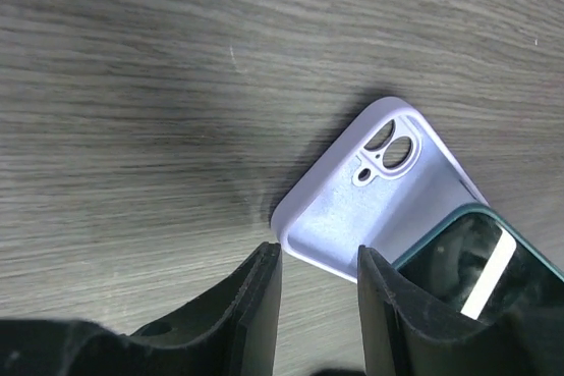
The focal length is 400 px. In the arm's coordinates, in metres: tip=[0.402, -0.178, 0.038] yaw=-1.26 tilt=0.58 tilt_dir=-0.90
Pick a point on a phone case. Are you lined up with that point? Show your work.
Phone case: pixel (351, 208)
Going straight down, the gripper lands at: (296, 223)
Offset right in the picture ≈ 0.029 m
Offset up in the picture ≈ -0.006 m (measured in the arm's xy plane; from this camera angle, the point appears above the landing spot)
Picture right, in the arm's axes = (cos(yaw), sin(yaw)) = (cos(-1.26), sin(-1.26)) = (0.306, -0.952)
Picture up, in the arm's axes = (-sin(yaw), cos(yaw)) = (0.952, 0.306)
Move = offset right × picture right + offset up × picture up = 0.029 × (0.306, -0.952) + (-0.006) × (0.952, 0.306) = (0.003, -0.029) m
Target = tip + move = (0.402, -0.178) + (0.003, -0.029) = (0.405, -0.207) m
Distance to move = √(0.003² + (-0.029)²) = 0.029 m
Lined up (within 0.02 m)? 0.029 ≥ 0.02, so no
